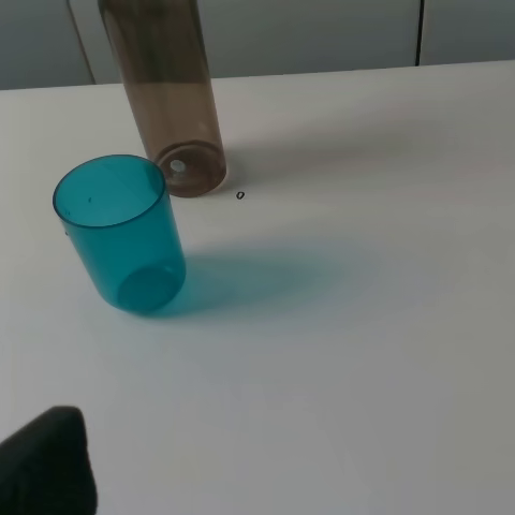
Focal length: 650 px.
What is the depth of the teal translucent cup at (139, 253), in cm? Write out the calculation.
Physical size ≈ 10.9 cm
Opposite edges: (93, 160), (165, 304)
Apparent size = √((165 − 93)² + (304 − 160)²) = 161 px
Distance = focal length × physical size ÷ apparent size = 650 × 10.9 ÷ 161 = 44.0 cm
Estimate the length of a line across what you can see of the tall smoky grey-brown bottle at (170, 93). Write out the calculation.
Physical size ≈ 5.7 cm
Opposite edges: (130, 101), (210, 86)
Apparent size = √((210 − 130)² + (101 − 86)²) = 81 px
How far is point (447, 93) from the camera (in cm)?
61.6
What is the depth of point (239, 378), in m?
0.421
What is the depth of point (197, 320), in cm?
45.1
